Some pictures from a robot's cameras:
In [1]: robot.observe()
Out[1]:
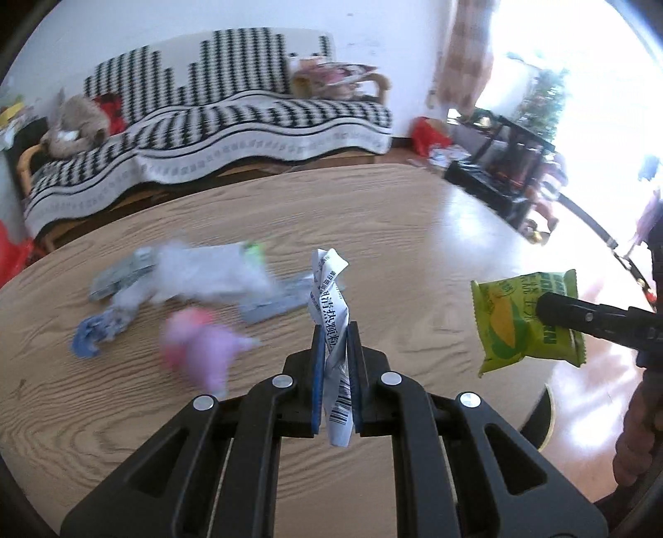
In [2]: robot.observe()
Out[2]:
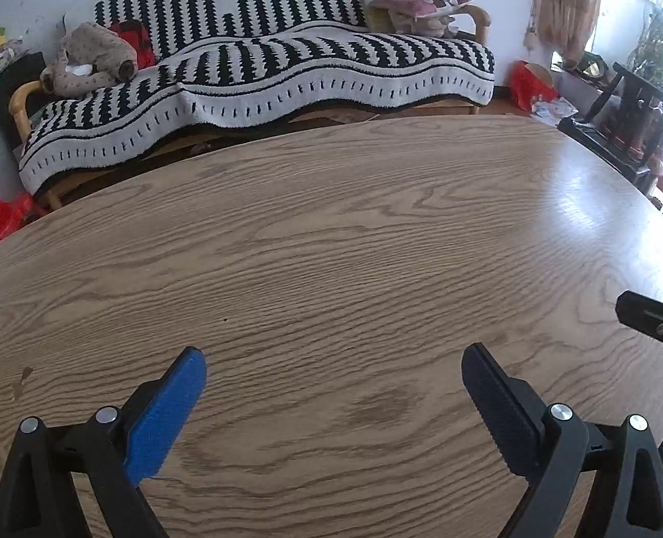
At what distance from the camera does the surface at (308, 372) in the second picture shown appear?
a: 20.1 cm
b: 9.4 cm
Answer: a
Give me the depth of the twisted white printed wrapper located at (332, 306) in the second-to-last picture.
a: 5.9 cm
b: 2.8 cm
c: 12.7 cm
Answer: c
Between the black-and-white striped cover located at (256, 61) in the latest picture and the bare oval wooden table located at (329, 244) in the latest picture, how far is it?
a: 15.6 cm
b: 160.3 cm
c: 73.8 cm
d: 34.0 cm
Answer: c
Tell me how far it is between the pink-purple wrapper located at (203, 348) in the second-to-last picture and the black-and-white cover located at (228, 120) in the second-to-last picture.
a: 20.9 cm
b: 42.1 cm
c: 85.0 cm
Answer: c
